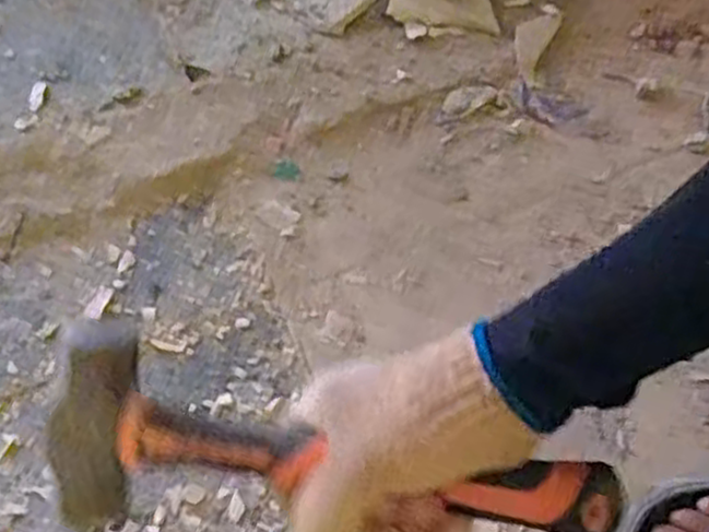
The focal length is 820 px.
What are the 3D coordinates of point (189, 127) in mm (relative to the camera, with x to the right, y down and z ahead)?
(-150, -126, 753)

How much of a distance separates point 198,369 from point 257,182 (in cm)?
18.1

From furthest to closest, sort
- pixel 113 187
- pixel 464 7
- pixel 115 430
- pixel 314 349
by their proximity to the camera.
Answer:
pixel 464 7 → pixel 113 187 → pixel 314 349 → pixel 115 430

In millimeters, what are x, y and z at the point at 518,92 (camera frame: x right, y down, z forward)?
(156, -165, 792)

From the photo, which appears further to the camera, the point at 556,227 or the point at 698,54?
the point at 698,54

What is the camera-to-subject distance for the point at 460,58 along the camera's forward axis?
2.628ft

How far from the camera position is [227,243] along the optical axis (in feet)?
2.333

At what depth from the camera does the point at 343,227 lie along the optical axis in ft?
2.342

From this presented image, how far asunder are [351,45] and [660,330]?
0.523 metres

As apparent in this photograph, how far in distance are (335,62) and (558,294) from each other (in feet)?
1.592

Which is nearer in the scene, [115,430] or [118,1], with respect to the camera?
[115,430]

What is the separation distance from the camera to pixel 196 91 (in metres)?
0.779

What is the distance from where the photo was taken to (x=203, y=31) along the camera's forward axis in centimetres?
81.8

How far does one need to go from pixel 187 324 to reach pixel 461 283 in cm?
22.9

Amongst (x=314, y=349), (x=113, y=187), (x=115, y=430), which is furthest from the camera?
(x=113, y=187)

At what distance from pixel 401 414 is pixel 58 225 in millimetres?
467

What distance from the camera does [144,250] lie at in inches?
27.92

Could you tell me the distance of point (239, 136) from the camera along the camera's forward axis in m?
0.757

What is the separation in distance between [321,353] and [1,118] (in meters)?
0.377

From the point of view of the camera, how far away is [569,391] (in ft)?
1.190

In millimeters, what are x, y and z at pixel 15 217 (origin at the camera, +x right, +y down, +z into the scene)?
(-297, -42, 719)

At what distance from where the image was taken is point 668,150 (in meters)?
0.767

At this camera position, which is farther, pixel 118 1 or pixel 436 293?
pixel 118 1
